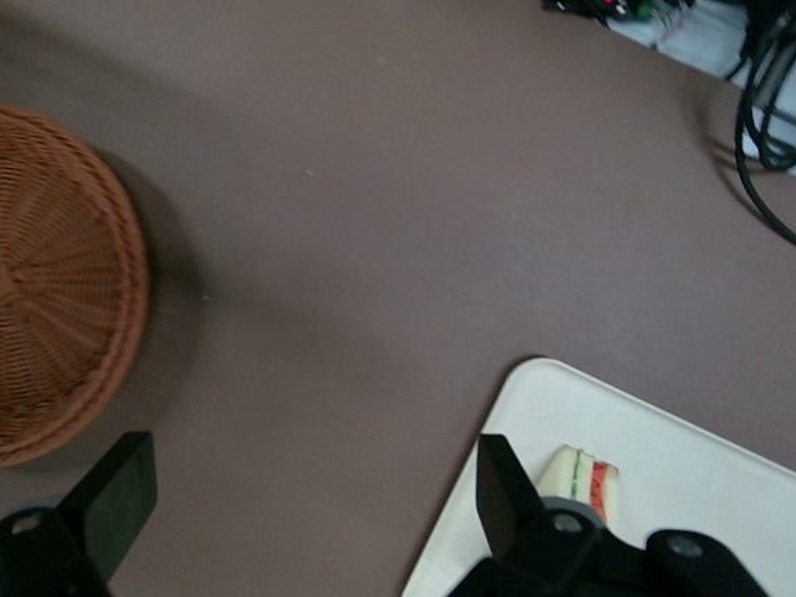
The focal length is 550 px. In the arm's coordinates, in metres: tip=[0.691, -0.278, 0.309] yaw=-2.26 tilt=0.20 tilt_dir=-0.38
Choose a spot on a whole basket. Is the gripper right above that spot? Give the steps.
Whole basket: pixel (26, 257)
Where the gripper would land: (367, 336)
Offset right in the image: about -0.291 m
Offset up in the image: about 0.070 m
Image right, in the arm's axes = (cos(yaw), sin(yaw)) = (cos(-2.26), sin(-2.26)) = (-0.636, -0.772)
Image up, in the arm's axes = (-sin(yaw), cos(yaw)) = (0.772, -0.636)
Move = offset right * image right + offset up * image up = -0.291 * (-0.636, -0.772) + 0.070 * (0.772, -0.636) = (0.239, 0.180) m
Goal = tip + move = (0.691, -0.278) + (0.239, 0.180) = (0.930, -0.098) m
Length of the move = sqrt(0.239^2 + 0.180^2) = 0.299 m
Lined up (within 0.02 m)? 0.299 >= 0.02, so no
